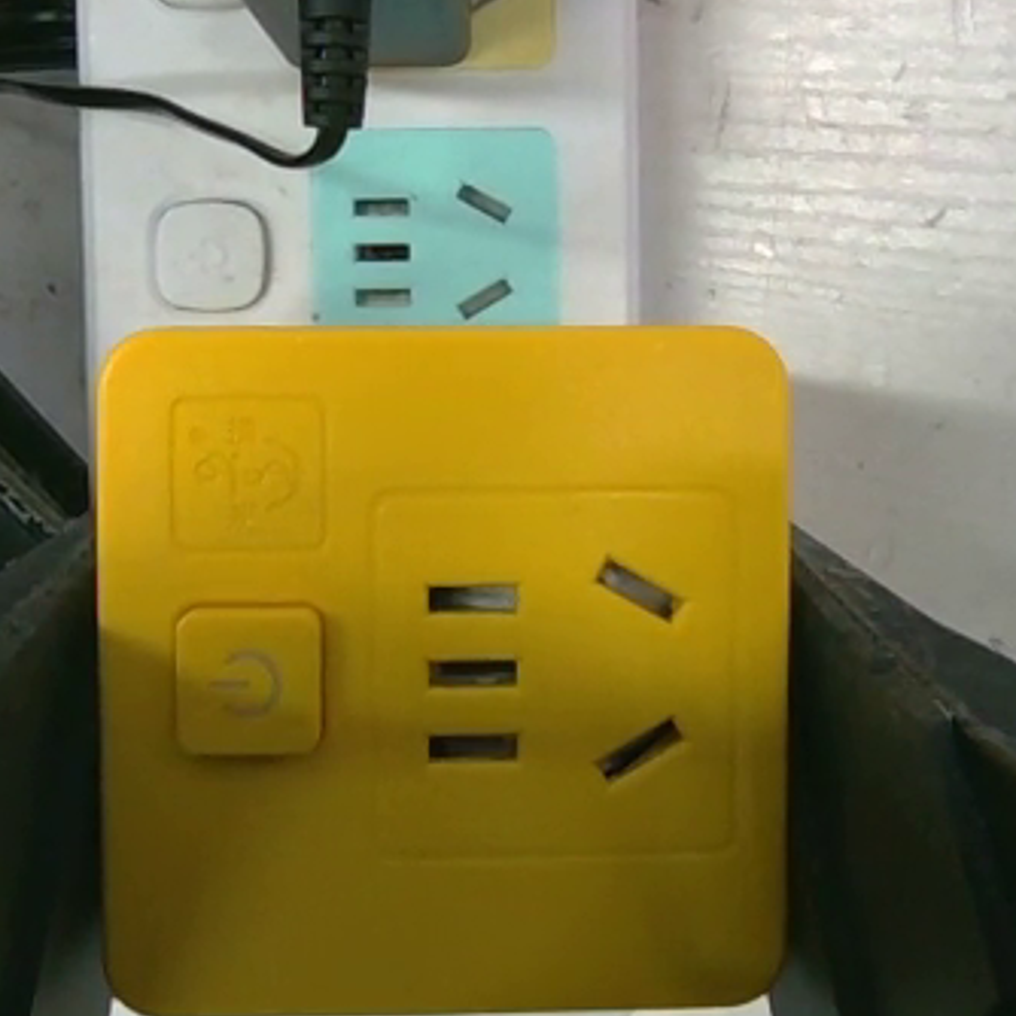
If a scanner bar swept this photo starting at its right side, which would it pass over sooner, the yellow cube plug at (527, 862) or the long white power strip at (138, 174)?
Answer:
the yellow cube plug
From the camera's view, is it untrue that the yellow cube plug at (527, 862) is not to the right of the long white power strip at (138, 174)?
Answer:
yes
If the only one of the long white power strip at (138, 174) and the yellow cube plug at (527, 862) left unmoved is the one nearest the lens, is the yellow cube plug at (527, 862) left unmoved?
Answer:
yes
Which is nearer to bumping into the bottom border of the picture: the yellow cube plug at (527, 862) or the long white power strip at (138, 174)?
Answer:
the yellow cube plug
